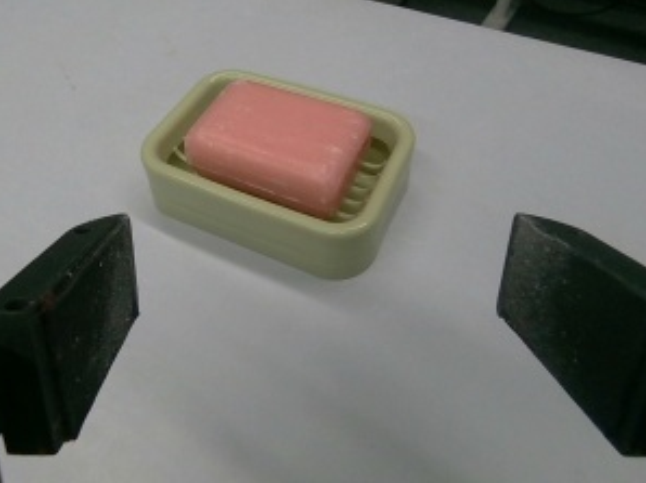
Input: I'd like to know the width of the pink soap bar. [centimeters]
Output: approximately 7.5cm
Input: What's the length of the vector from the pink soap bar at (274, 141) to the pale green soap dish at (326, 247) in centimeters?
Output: approximately 5.3cm
